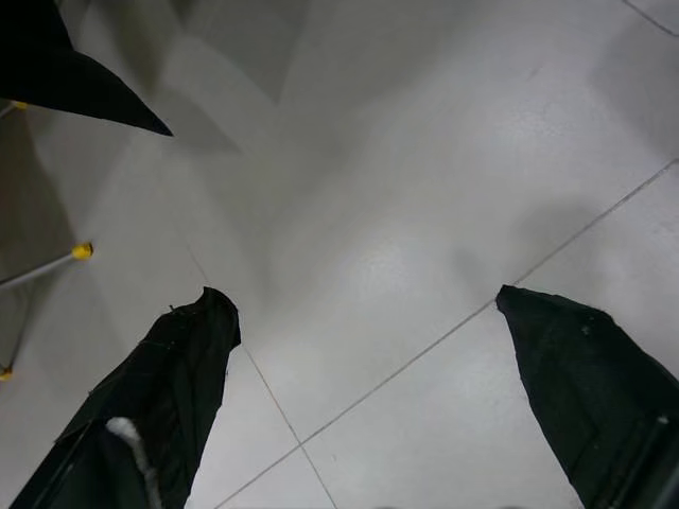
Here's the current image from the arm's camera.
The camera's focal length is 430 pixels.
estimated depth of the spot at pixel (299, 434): 64.9 centimetres
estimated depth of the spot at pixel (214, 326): 9.1 centimetres
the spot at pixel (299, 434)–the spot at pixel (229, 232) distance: 34.9 centimetres
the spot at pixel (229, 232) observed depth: 75.3 centimetres
